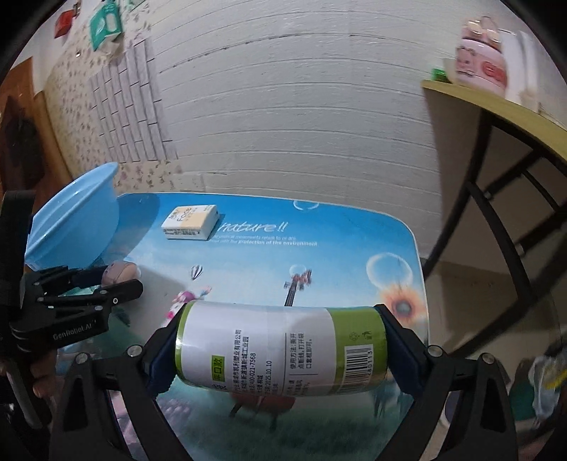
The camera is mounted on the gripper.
**Question:** From the camera's point of view, is the spot at pixel x=227, y=375 or the spot at pixel x=251, y=246 farther away?
**Answer:** The spot at pixel x=251, y=246.

**Question:** How much is the distance from the spot at pixel x=363, y=129 to the spot at pixel x=251, y=246? Use mm. No need to be exact.
**Answer:** 529 mm.

**Question:** Given the spot at pixel x=376, y=192 and the spot at pixel x=276, y=110, return the one farther from the camera.
**Answer:** The spot at pixel x=376, y=192.

**Question:** Quick sanity check: the spot at pixel x=363, y=129 more than 900 mm out from the camera? Return a boolean.
**Answer:** False

**Question:** Is the spot at pixel x=318, y=278 less than 100 mm away from where the picture was taken? Return a boolean.
**Answer:** False

**Question:** Find the real distance, not the image one, between the spot at pixel x=318, y=278 and the spot at pixel x=276, y=110. Use mm. No need to be exact.
**Answer:** 586 mm.

**Question:** What's the z-distance of the spot at pixel x=309, y=245 from the camera? Use mm. No need to be exact.
**Answer:** 229 mm.

